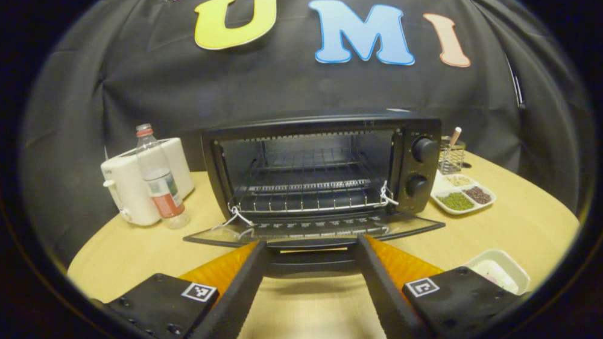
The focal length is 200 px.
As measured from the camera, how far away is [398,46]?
1.587ft

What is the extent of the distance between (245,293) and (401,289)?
3.32 inches

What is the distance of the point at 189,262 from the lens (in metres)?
0.25

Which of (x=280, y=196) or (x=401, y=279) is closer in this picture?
(x=401, y=279)

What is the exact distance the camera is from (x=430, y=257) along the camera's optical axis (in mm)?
209

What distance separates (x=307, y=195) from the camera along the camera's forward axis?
36.1 cm

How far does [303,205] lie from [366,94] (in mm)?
465

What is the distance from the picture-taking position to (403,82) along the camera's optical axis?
0.53 m

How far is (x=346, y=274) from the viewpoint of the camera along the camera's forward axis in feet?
0.45

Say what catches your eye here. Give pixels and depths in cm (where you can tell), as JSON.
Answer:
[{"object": "white appliance", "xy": [127, 184]}, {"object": "desk", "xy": [523, 219]}, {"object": "rack", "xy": [308, 193], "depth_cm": 36.6}, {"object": "wire holder", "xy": [451, 156]}, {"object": "bottle", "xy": [160, 180], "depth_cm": 29.4}]

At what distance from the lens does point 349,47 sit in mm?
505

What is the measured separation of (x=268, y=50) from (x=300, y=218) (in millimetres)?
573

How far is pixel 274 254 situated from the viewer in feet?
0.50

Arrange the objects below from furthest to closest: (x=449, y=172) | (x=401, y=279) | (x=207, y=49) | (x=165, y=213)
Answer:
1. (x=207, y=49)
2. (x=449, y=172)
3. (x=165, y=213)
4. (x=401, y=279)

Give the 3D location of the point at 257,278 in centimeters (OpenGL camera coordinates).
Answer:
(-3.1, -8.7, -11.3)

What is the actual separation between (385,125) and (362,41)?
1.641ft

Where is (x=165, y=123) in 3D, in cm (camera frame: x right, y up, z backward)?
(-50.8, 18.1, -56.9)
